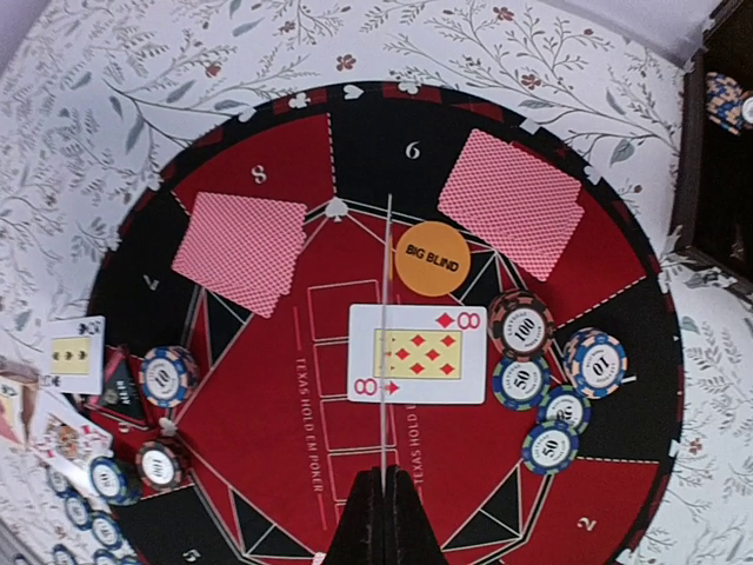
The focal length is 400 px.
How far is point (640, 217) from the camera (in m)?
0.25
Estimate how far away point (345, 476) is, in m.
0.24
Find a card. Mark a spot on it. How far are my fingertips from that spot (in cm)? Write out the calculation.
Where the fingertips would meet: pixel (384, 485), depth ≈ 9.3 cm
Card: pixel (435, 346), depth ≈ 25.1 cm
Forward = object depth − fingertip depth = 25.1 − 9.3 = 15.8 cm
Right of the fingertips ≈ 3.5 cm
Down from the fingertips ≈ -1.0 cm
Distance = √(forward² + right² + down²) = √(15.8² + 3.5² + (-1.0)²) = 16.2 cm
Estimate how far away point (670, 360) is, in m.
0.24
